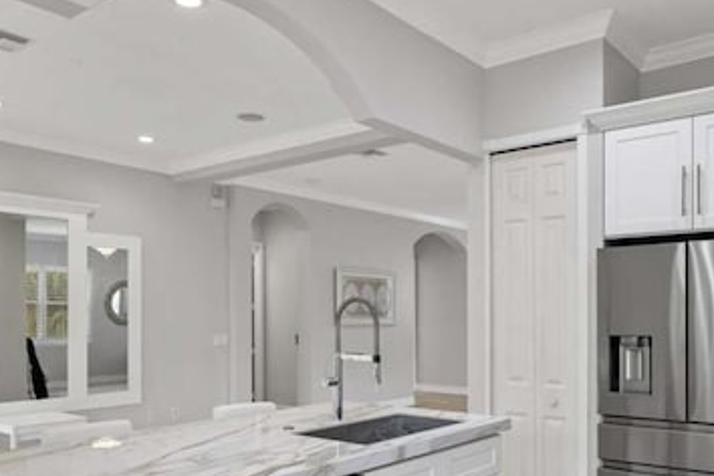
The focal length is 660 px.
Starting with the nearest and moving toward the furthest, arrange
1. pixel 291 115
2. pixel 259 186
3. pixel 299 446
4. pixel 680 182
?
pixel 299 446, pixel 680 182, pixel 291 115, pixel 259 186

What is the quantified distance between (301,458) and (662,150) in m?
2.41

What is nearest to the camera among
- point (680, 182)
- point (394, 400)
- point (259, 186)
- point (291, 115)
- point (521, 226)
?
point (680, 182)

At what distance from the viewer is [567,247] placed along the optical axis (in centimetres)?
366

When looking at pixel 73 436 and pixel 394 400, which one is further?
pixel 394 400

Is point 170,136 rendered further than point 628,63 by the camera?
Yes

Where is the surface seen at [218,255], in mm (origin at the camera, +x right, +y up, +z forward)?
(-1465, -199, 7065)

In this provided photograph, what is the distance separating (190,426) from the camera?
2472mm

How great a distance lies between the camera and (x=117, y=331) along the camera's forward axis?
241 inches

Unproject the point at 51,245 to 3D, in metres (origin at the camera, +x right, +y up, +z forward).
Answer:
(-2.63, -0.08, 5.74)

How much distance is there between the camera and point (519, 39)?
3.88 metres

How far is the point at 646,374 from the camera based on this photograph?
3189mm

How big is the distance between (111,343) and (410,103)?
156 inches

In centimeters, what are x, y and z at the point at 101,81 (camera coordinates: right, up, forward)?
(-167, 101, 447)

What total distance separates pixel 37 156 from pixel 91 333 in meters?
1.60

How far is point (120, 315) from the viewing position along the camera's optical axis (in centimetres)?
613

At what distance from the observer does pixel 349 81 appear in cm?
312

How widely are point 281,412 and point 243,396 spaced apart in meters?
4.37

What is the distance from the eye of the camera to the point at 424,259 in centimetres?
1140

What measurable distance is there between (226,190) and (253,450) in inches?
212

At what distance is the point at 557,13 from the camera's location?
360 cm

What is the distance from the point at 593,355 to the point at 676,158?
3.51 feet
